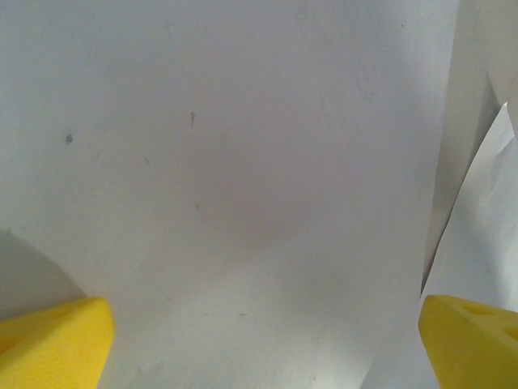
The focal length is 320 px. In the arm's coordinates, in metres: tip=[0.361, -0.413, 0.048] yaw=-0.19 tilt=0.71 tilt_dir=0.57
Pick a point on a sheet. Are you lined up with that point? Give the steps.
Sheet: at (218, 165)
Spot straight below the gripper: (229, 293)
Gap right in the picture ≈ -0.005 m
Gap up in the picture ≈ 0.045 m
Picture right, in the arm's axes = (cos(yaw), sin(yaw)) = (cos(-0.19), sin(-0.19)) = (0.982, -0.189)
Picture up, in the arm's axes = (-sin(yaw), cos(yaw)) = (0.189, 0.982)
Move = gap right * picture right + gap up * picture up = -0.005 * (0.982, -0.189) + 0.045 * (0.189, 0.982) = (0.004, 0.045) m
Goal = tip + move = (0.361, -0.413) + (0.004, 0.045) = (0.365, -0.368) m
Length of the move = sqrt(0.004^2 + 0.045^2) = 0.045 m
Lined up (within 0.02 m)? 0.045 >= 0.02, so no
